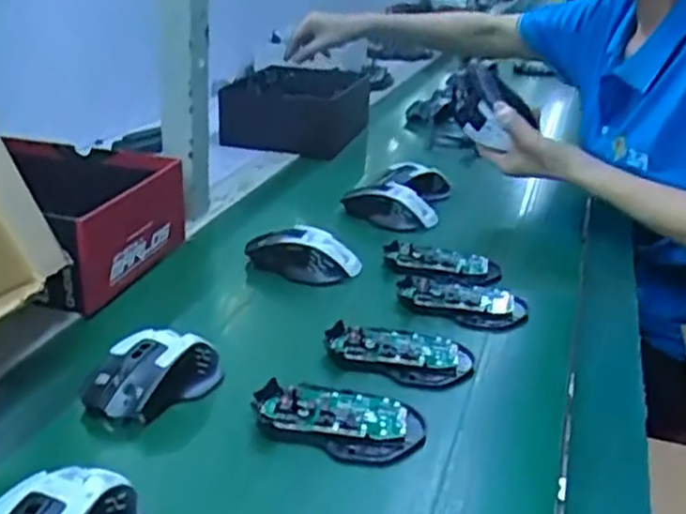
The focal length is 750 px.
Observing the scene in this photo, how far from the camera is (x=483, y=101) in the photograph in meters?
0.879

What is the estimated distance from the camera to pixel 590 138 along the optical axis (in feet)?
3.234

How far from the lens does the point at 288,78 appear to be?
111.2 centimetres

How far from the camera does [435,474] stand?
488mm

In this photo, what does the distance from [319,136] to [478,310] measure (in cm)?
49.6

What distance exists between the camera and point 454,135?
117.7 cm

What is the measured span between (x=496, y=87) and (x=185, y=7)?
0.341 meters

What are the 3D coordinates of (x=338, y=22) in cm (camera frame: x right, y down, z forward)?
(-0.8, -36.9, 117.8)

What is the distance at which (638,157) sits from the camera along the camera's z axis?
3.028 ft

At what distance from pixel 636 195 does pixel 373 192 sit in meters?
0.285

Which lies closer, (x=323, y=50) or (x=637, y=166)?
(x=637, y=166)

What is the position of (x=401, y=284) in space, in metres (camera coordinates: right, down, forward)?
(0.055, 0.026, 0.722)

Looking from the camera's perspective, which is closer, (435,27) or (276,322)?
(276,322)

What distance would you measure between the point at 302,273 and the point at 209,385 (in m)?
0.203

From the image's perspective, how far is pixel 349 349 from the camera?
596mm

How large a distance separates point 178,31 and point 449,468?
19.75 inches

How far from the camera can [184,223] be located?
2.619 ft

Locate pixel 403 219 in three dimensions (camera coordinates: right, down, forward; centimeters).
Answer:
(6.9, -4.2, 85.3)

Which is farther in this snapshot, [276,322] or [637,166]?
[637,166]

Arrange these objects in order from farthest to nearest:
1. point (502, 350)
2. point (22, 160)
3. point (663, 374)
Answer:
1. point (663, 374)
2. point (22, 160)
3. point (502, 350)

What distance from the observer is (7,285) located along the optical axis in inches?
17.79

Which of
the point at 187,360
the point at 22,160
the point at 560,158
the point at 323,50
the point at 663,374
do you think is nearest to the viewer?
the point at 187,360

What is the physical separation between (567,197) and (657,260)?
0.135 m
